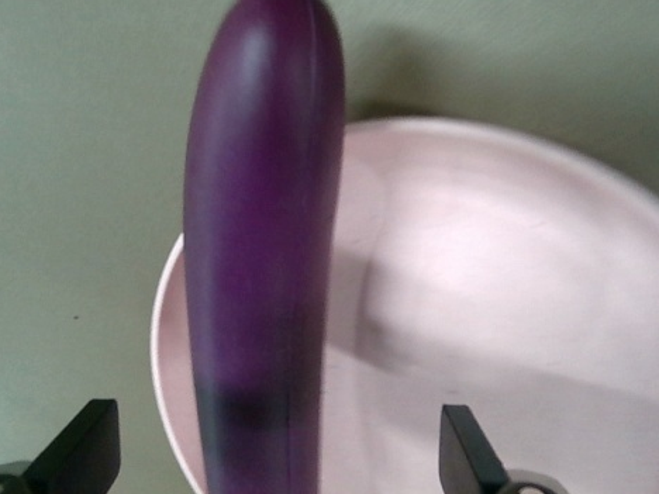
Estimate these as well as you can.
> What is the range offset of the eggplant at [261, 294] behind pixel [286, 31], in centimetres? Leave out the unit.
2.1
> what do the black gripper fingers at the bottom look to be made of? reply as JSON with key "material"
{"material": "plastic"}
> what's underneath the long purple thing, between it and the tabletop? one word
Plate
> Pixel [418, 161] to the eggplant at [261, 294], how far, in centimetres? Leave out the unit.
6.1
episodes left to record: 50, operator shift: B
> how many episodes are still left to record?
50 episodes
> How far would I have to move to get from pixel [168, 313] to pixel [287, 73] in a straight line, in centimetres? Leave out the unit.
11.2
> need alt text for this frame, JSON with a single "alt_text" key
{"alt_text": "A purple eggplant over a pale pink plate on a grey-green surface, with black gripper fingertips at the bottom corners"}
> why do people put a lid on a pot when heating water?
It keeps the heat in so the water boils faster.
